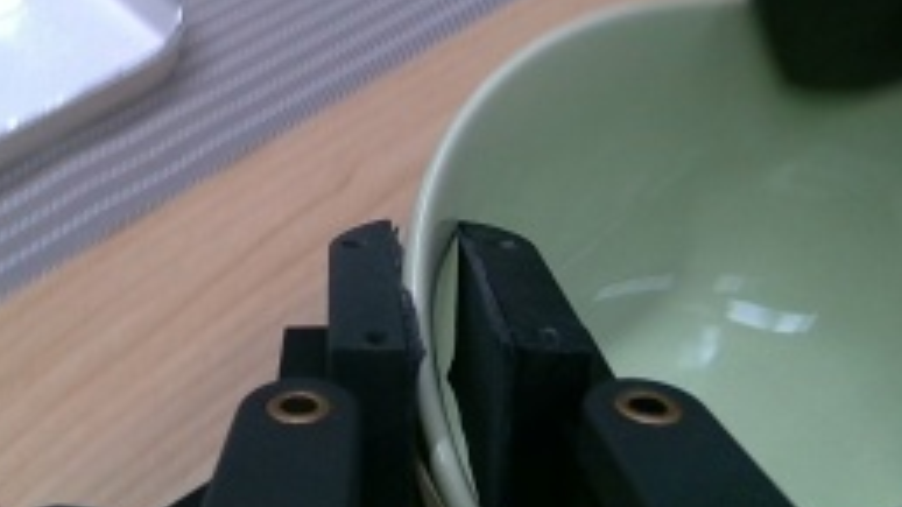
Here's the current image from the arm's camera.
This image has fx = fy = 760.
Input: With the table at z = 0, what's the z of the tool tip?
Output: The drop is 93 mm.
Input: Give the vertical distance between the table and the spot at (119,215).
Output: It's 0 mm up.
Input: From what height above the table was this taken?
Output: The camera is at 184 mm.
